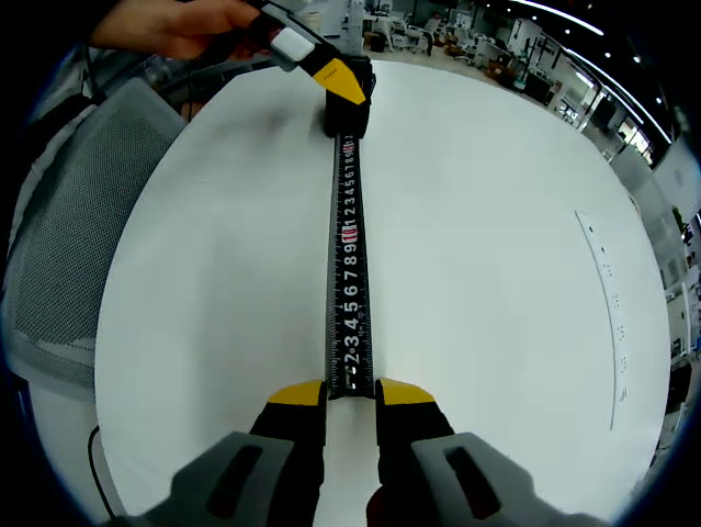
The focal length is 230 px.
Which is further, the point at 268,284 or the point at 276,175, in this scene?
the point at 276,175

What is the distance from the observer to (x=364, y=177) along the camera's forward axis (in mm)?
195

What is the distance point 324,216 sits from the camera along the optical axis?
176 mm

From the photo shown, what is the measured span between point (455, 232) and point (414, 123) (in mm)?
165

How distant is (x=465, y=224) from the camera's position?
0.177 metres

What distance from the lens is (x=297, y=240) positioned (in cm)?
16.6

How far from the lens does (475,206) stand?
0.187m

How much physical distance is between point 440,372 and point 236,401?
5.23 inches

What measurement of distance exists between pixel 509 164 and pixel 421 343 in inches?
9.94

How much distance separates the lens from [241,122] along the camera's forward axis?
0.247 metres

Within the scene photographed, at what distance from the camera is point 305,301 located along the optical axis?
147mm

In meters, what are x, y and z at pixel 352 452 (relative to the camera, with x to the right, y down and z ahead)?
(0.001, 0.114, 0.106)

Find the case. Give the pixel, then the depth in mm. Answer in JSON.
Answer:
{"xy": [349, 108], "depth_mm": 188}

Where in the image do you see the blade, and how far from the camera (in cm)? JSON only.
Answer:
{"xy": [351, 276], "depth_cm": 13.9}

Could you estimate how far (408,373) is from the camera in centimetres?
12.8

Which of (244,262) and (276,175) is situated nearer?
(244,262)

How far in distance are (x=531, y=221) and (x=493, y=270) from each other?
0.094 metres

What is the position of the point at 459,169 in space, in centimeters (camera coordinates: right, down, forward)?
(11.2, -9.8, 20.8)

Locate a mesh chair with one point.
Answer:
(77, 231)
